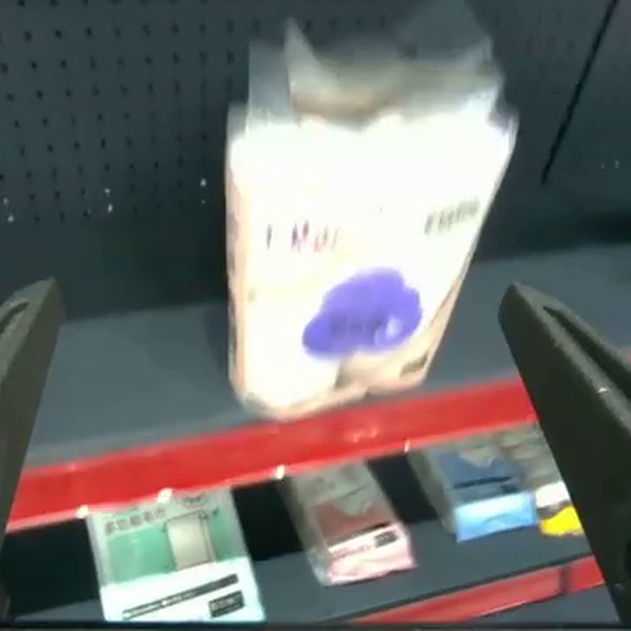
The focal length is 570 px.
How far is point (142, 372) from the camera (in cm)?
42.7
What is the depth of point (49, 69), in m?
0.505
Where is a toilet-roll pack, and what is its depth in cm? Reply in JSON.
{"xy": [363, 263], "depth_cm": 31.8}
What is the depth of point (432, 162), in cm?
29.6
